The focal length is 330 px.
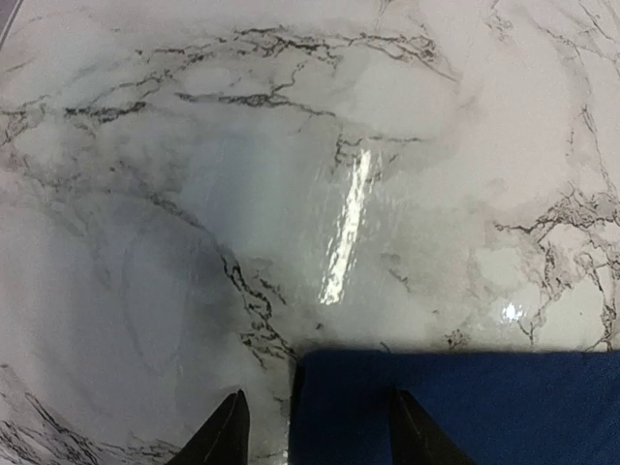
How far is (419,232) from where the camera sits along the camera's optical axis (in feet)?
0.33

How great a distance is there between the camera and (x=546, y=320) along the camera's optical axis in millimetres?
111

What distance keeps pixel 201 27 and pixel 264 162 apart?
5.0 centimetres

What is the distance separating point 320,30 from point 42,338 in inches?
5.59

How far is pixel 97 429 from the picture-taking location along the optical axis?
0.293 ft

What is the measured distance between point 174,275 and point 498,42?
0.14 m

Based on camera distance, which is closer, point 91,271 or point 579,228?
point 91,271

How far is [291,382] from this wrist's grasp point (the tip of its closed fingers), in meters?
0.01

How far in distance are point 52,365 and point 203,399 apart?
60mm

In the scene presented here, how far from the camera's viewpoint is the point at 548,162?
10.5cm

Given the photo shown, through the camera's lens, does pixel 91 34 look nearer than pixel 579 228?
Yes

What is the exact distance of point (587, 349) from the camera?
0.12 m

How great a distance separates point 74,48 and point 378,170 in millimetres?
113

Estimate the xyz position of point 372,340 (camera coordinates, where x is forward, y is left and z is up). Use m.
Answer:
(0.100, -0.018, -0.032)

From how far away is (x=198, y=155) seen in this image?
8.8cm

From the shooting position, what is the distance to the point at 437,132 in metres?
0.10

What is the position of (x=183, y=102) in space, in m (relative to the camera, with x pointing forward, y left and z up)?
(0.086, 0.039, 0.041)

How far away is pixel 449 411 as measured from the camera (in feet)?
0.35

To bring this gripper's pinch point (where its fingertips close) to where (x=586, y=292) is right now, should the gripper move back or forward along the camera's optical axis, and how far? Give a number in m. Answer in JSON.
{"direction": "forward", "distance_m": 0.022}

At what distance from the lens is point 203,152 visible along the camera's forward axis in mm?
88

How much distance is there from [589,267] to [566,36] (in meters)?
0.11

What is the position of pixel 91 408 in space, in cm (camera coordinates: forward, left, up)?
(8.8, 8.2, -6.1)

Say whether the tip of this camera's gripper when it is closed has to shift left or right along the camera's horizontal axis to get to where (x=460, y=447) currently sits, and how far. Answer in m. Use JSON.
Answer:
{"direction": "right", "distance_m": 0.060}

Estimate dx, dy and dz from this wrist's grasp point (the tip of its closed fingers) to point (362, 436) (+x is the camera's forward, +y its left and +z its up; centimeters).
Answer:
(0.9, -1.6, -1.7)
